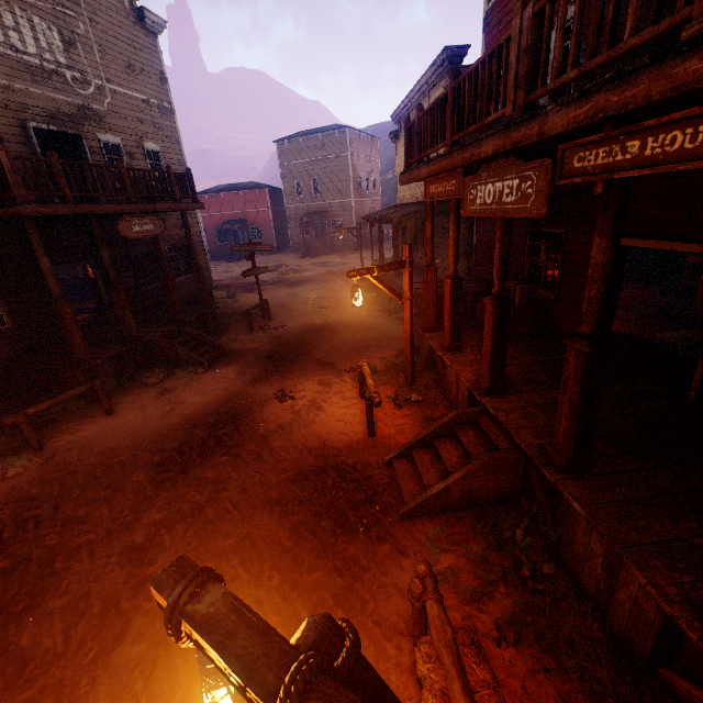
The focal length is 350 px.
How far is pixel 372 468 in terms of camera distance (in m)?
6.08

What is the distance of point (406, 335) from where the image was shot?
8109 mm

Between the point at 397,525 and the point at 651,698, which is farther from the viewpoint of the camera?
the point at 397,525

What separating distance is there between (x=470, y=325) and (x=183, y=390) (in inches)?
314

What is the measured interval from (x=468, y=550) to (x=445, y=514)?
639 mm

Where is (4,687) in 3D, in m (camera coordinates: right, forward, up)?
(-3.51, 3.56, -3.40)

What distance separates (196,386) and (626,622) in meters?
9.57

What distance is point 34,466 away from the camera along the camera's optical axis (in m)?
6.95

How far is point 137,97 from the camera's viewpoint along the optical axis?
45.5 ft

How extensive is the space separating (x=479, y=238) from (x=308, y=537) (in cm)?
1066

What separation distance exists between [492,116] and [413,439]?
4730 millimetres

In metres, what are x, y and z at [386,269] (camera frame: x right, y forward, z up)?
(0.71, 7.18, 1.67)

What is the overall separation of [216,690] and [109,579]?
4463 millimetres

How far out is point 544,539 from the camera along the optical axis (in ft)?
14.9

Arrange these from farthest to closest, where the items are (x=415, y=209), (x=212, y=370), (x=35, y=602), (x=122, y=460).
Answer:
1. (x=415, y=209)
2. (x=212, y=370)
3. (x=122, y=460)
4. (x=35, y=602)

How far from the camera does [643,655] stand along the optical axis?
3178 mm

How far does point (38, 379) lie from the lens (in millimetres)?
9719

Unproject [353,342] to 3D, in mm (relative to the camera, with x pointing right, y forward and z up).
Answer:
(56, 11984, 318)

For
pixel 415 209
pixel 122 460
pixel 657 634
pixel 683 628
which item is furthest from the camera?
pixel 415 209

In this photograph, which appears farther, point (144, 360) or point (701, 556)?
point (144, 360)

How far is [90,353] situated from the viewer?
938 cm

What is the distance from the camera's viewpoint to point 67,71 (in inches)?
445

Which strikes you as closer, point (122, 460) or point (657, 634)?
point (657, 634)
